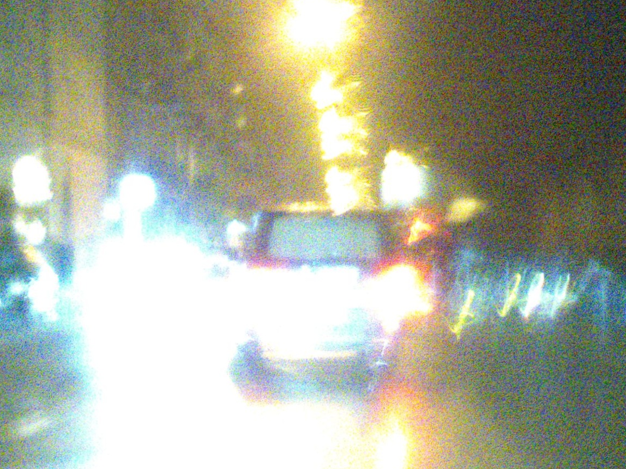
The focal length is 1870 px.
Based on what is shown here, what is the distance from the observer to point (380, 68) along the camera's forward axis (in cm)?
3618

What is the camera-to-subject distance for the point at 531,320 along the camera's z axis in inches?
1324

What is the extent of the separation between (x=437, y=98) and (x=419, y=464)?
77.1 ft

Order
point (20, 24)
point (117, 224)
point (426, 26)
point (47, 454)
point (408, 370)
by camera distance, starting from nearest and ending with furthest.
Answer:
point (47, 454)
point (408, 370)
point (426, 26)
point (20, 24)
point (117, 224)

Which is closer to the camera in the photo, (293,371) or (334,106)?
(293,371)

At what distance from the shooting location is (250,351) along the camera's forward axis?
21514mm

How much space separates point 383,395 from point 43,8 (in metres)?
32.2

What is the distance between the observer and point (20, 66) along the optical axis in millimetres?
51468

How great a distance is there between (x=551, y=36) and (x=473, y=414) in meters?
29.5

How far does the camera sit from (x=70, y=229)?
58886mm

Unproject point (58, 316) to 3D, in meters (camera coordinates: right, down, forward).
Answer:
(-4.63, 1.48, 34.02)

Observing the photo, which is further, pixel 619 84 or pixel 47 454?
pixel 619 84

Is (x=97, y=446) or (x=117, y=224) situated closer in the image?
(x=97, y=446)

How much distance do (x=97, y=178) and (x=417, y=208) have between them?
36.3m

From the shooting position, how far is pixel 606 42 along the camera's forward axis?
44585 millimetres

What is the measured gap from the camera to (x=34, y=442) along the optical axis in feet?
47.1

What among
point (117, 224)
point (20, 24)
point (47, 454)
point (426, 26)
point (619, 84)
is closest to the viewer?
point (47, 454)

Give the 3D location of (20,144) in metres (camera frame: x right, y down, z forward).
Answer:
(-8.00, -2.45, 51.29)

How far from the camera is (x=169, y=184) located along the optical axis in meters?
71.3

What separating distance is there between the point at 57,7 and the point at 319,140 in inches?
754

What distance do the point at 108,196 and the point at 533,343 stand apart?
4537 centimetres

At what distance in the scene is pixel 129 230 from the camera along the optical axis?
233 feet

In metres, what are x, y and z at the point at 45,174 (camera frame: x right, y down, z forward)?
(-7.48, -1.66, 52.38)
